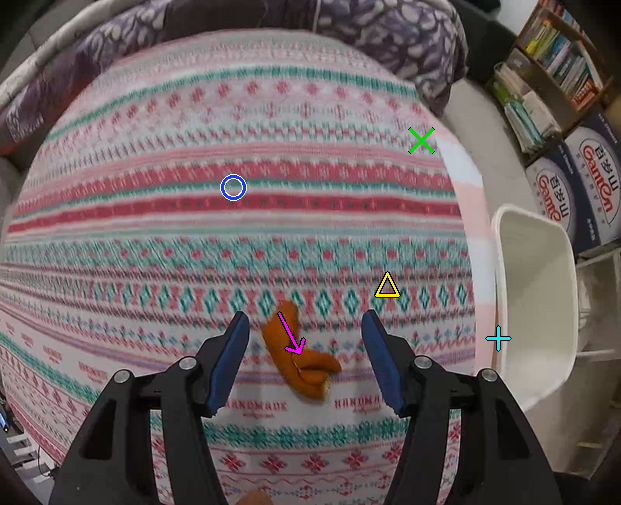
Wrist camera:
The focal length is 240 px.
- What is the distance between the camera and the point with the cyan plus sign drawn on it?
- 15.0 centimetres
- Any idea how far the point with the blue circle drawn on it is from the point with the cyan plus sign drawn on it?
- 25.4 centimetres
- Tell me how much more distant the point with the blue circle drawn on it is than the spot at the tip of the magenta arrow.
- 2.8 centimetres
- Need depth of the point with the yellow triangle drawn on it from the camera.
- 15.3 centimetres
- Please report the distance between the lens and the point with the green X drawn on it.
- 19.0 centimetres
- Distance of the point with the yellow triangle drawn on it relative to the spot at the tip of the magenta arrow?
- 7.2 centimetres
